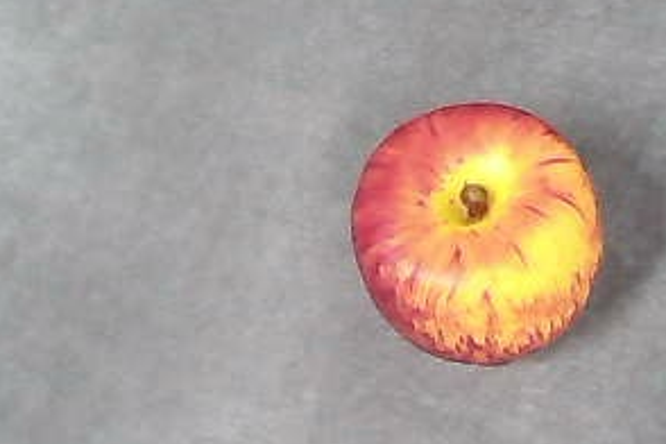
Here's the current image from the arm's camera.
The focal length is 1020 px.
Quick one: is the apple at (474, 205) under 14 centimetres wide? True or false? true
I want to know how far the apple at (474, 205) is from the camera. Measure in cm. 28.0 centimetres
